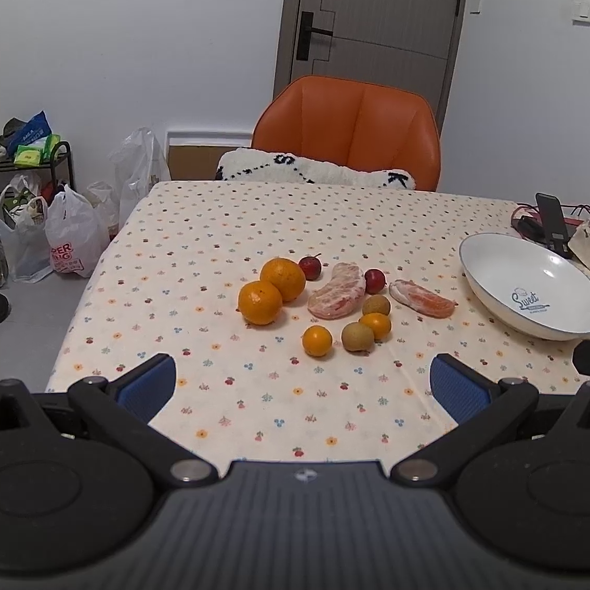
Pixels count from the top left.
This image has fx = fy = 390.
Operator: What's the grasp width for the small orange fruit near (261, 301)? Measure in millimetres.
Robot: About 38 mm.
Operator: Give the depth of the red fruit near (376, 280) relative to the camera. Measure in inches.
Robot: About 16 in.
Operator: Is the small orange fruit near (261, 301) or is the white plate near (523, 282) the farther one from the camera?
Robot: The white plate.
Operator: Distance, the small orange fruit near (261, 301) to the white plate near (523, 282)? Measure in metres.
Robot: About 0.35 m.
